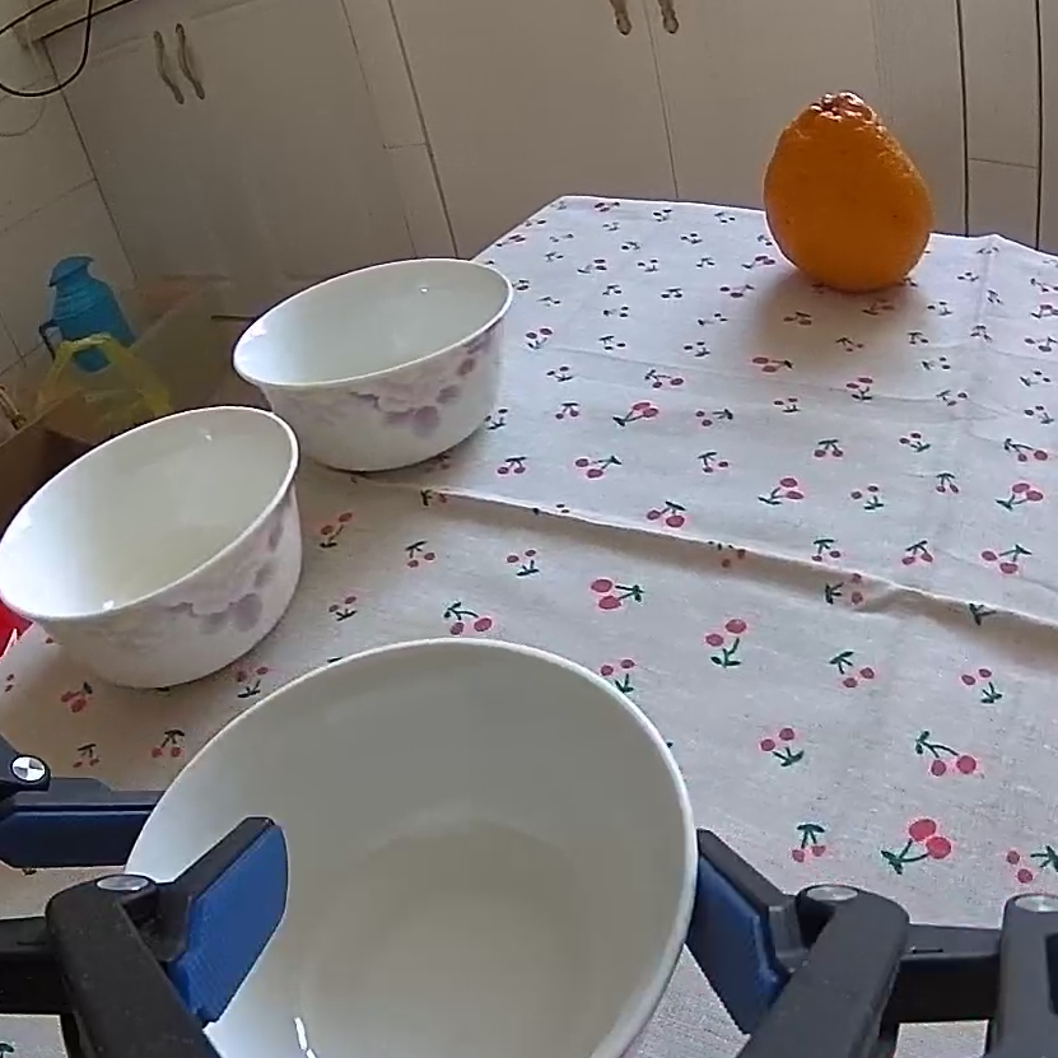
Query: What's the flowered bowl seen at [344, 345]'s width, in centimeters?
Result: 8.7 cm
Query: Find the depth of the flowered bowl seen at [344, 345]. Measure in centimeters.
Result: 39.4 cm
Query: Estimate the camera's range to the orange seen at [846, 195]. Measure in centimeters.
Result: 36.8 cm
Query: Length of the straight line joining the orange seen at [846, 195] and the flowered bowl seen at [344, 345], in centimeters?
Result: 23.3 cm
